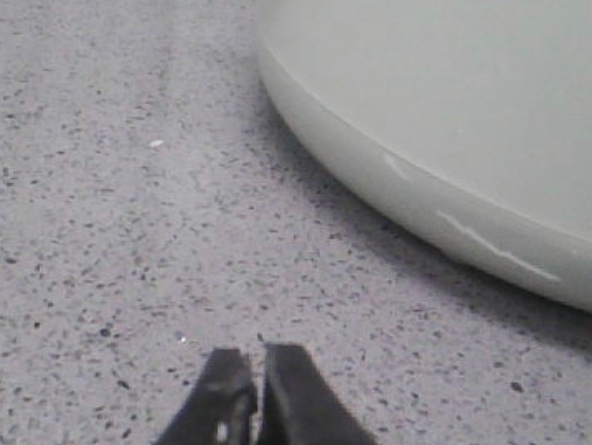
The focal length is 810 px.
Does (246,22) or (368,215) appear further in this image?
(246,22)

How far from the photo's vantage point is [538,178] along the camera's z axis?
0.19m

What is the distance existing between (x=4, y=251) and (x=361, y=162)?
97mm

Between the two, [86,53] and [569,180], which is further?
[86,53]

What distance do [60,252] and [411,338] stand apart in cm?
9.7

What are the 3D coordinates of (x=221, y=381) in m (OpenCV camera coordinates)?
(-0.009, 0.019, 0.099)

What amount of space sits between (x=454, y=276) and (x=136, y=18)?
0.20 meters

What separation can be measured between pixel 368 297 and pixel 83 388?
0.09m

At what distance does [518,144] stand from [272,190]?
9.6cm

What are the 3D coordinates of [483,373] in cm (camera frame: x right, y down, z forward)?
(4.9, 3.9, 21.5)

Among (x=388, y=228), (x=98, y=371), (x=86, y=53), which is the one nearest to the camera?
(x=98, y=371)

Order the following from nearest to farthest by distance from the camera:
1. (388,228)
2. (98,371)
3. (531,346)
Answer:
1. (98,371)
2. (531,346)
3. (388,228)

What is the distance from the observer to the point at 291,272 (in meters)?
0.23

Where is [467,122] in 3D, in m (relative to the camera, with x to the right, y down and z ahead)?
(0.041, -0.024, 0.195)

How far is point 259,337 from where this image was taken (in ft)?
0.68

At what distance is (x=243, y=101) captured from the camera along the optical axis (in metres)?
0.32

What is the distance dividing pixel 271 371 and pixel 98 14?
0.953 ft

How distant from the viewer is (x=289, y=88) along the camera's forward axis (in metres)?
0.24

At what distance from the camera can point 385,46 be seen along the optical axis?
8.06 inches

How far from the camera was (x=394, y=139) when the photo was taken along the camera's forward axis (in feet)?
0.68

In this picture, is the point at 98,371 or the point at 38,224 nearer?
the point at 98,371

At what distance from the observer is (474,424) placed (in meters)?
0.20

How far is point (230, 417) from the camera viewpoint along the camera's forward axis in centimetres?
9.0
